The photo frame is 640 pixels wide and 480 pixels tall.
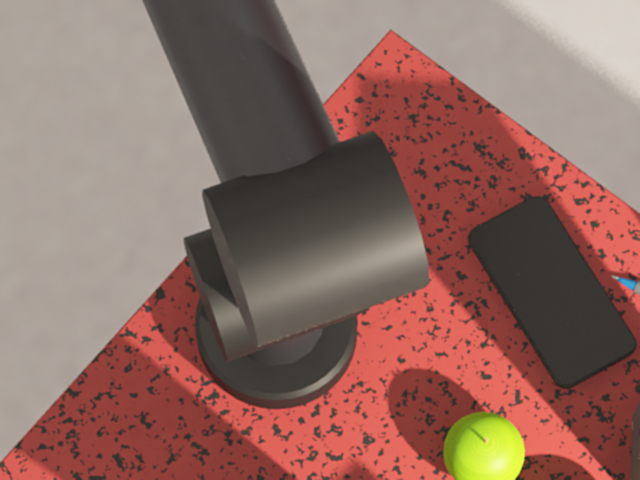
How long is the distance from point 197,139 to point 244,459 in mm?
1116

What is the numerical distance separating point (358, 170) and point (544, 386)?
0.548m

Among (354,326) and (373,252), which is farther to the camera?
(354,326)

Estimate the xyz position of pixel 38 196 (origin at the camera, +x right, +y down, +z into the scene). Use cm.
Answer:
(-35.6, -5.5, 279.8)

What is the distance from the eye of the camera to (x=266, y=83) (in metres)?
1.311

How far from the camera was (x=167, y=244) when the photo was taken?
2774 millimetres

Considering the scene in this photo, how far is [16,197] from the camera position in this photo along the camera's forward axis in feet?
9.180

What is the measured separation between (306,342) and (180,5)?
0.443 metres

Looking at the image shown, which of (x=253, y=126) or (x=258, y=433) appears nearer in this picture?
(x=253, y=126)

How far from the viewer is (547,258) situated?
1.802 meters

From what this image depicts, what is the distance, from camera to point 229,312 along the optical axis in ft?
5.277

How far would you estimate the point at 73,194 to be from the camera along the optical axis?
9.183 ft

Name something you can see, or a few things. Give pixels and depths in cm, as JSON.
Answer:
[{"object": "phone", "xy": [552, 292], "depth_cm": 179.2}]

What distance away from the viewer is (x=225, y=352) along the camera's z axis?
5.345 feet

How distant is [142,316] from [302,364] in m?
0.145

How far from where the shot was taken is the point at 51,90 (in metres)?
2.849

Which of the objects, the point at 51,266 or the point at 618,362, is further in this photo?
the point at 51,266

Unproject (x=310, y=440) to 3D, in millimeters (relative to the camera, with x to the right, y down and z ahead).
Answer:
(-8, 159, 1759)
